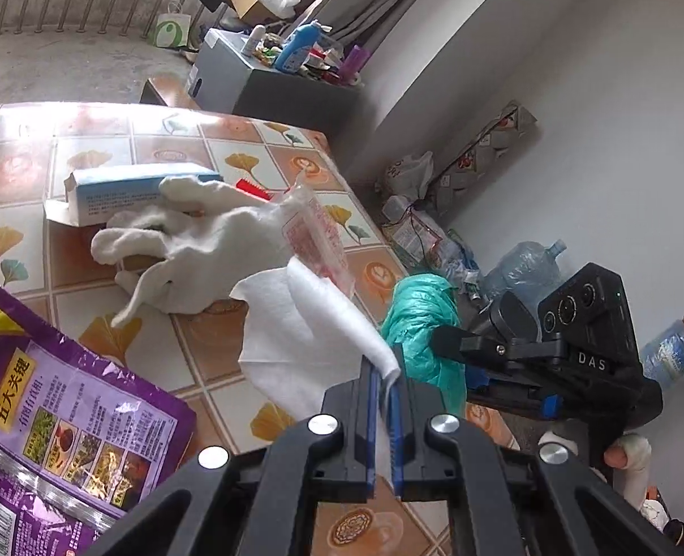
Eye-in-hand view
Which is at less depth: the crumpled green plastic bag seen at x=422, y=317 or the white glove seen at x=189, y=244?
(A) the crumpled green plastic bag
(B) the white glove
=> A
The grey cabinet seen at x=262, y=80 vs the white tissue seen at x=302, y=339: is the first one nearer the camera?
(A) No
(B) Yes
=> A
Roughly how far is the white tissue seen at x=302, y=339 from the crumpled green plastic bag seen at x=422, y=317 in the actual scene?
(A) 3 centimeters
(B) 8 centimeters
(C) 5 centimeters
(D) 2 centimeters
=> B
